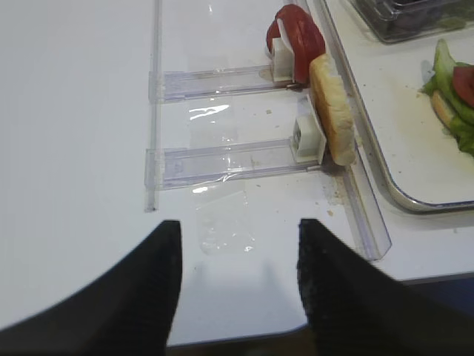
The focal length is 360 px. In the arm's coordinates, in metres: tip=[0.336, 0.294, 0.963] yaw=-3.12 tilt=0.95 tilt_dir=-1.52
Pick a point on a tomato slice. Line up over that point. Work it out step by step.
Tomato slice: pixel (463, 76)
Where the gripper would land: (247, 326)
Error right in the image ≈ 0.196 m
Error up in the image ≈ 0.194 m
Image right, in the arm's axes = (cos(yaw), sin(yaw)) = (cos(-3.12), sin(-3.12)) = (-1.000, -0.022)
Image up, in the arm's axes = (-sin(yaw), cos(yaw)) = (0.022, -1.000)
Move = error right · image right + error up · image up = 0.196 · (-1.000, -0.022) + 0.194 · (0.022, -1.000) = (-0.192, -0.198) m
Target = tip + move = (0.336, 0.294) + (-0.192, -0.198) = (0.144, 0.096) m
Distance to move = √((-0.192)² + (-0.198)²) = 0.276 m
Lined up already (within 0.02 m)? 0.276 ≥ 0.02, so no
